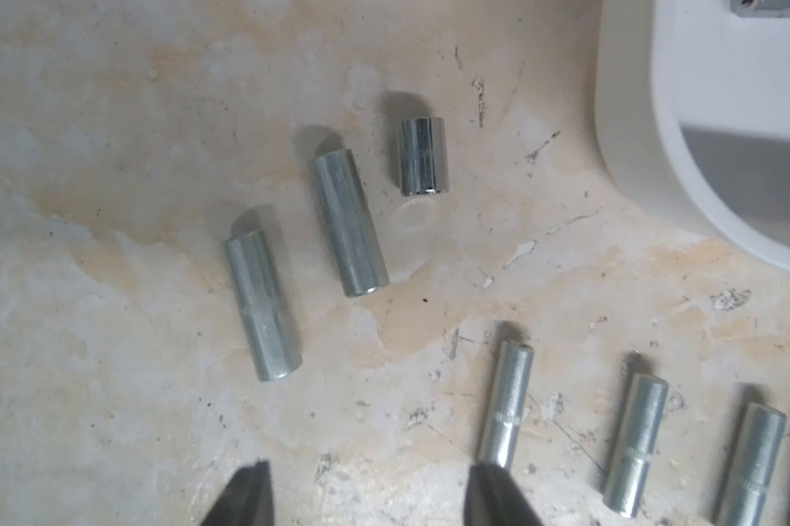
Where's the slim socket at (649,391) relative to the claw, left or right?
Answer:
Right.
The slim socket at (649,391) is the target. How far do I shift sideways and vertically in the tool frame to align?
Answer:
Right by 9.5 centimeters, then down by 5.9 centimeters.
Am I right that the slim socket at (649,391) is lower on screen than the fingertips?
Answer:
No.
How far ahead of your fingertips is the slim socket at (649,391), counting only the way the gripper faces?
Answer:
7.8 centimeters.
